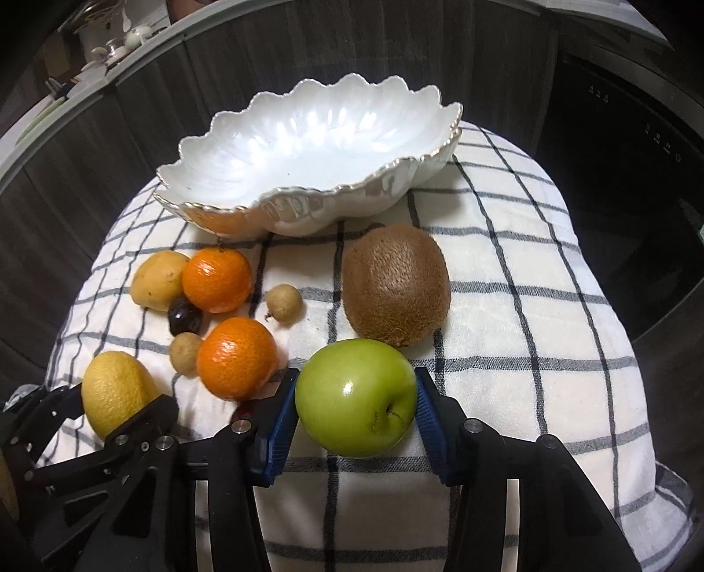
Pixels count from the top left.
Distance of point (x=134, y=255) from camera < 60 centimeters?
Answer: Yes.
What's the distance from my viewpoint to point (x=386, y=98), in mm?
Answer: About 255 millimeters.
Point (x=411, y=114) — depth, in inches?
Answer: Maybe 9.4 inches.
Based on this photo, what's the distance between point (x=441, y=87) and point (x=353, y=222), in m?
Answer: Just about 0.637 meters.
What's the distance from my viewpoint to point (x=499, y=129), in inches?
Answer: Around 23.2 inches.
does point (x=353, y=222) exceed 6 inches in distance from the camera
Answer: Yes.
